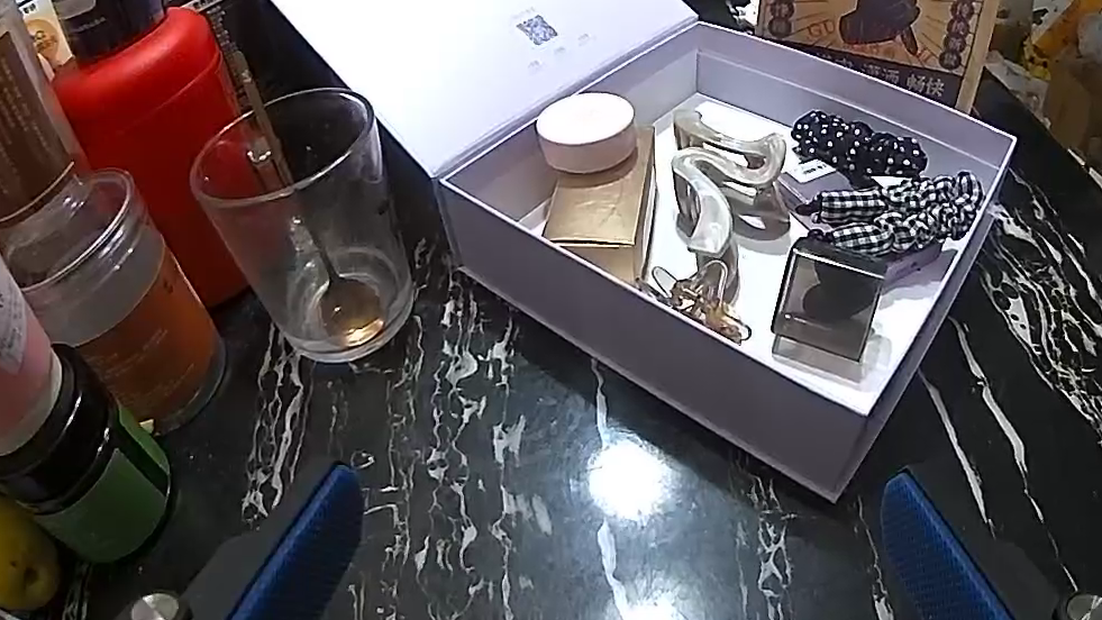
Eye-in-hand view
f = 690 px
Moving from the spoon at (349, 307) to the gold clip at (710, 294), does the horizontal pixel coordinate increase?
yes
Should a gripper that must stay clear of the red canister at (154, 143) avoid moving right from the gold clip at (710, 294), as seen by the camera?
no
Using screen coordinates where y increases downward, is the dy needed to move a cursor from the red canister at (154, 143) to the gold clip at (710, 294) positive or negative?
positive
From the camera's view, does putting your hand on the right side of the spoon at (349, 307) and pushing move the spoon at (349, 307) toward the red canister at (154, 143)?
yes
